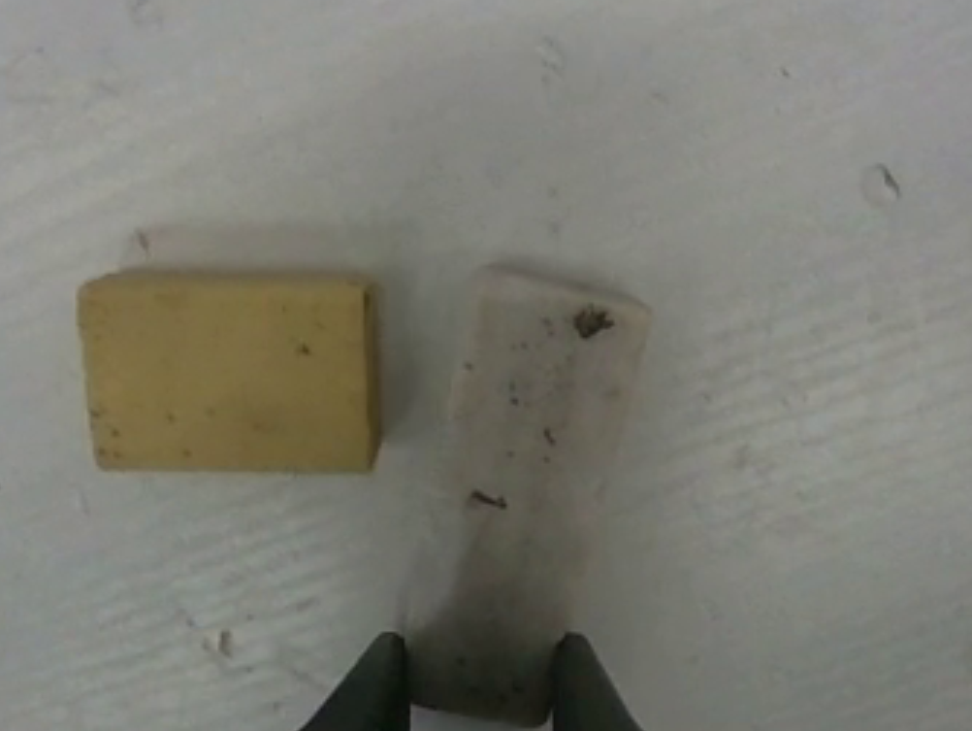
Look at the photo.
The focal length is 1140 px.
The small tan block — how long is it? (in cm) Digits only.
3.3

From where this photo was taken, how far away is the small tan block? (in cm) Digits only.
12.8

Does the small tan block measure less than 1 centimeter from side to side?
no

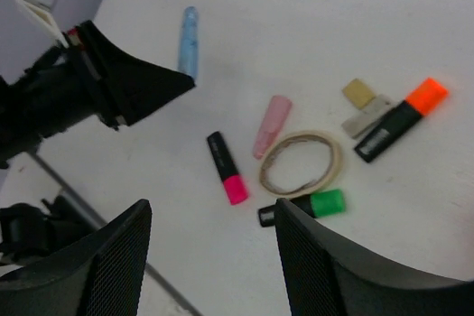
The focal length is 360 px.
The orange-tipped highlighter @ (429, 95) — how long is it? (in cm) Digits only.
10.4

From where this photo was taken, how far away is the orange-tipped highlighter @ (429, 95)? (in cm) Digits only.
35.4

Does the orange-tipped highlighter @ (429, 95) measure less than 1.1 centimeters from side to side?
no

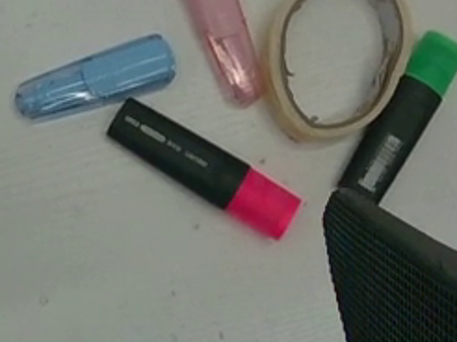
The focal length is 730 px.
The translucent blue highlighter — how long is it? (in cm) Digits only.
8.4

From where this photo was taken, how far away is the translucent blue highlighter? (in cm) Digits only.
37.8

